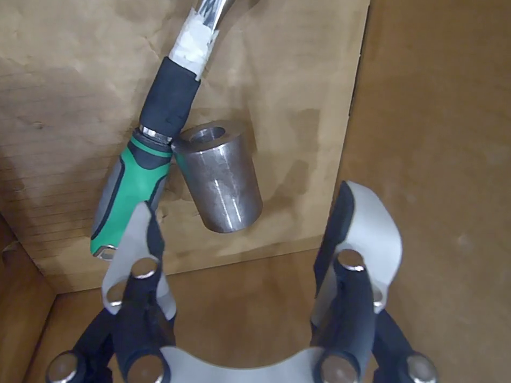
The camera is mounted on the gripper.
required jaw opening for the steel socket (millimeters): 36
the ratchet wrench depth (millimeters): 119
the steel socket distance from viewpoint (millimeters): 129
